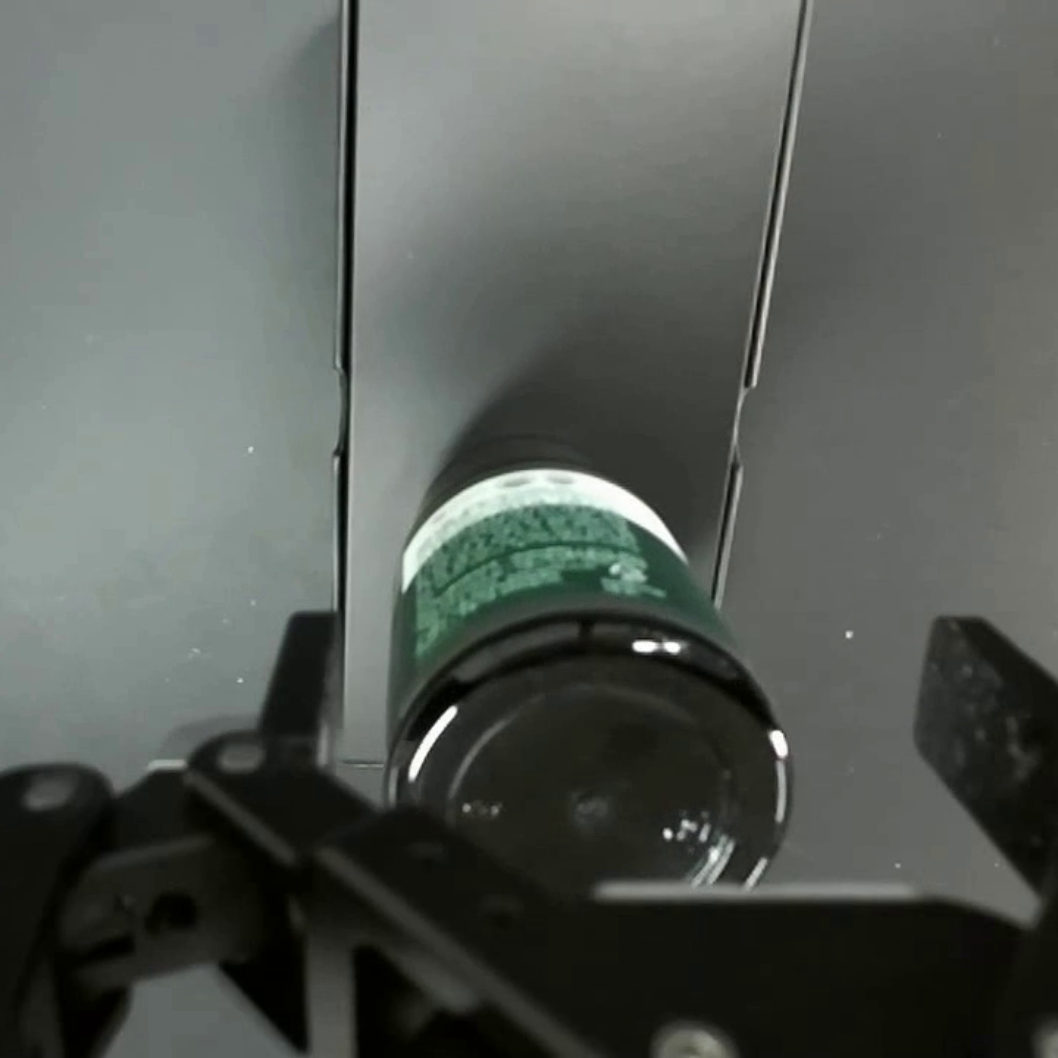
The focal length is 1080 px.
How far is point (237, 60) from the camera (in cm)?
30.5
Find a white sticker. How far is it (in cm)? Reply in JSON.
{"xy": [544, 487], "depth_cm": 21.3}
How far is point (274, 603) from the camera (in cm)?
36.7
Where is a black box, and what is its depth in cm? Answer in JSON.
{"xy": [565, 127], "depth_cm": 24.1}
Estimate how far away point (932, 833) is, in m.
0.403
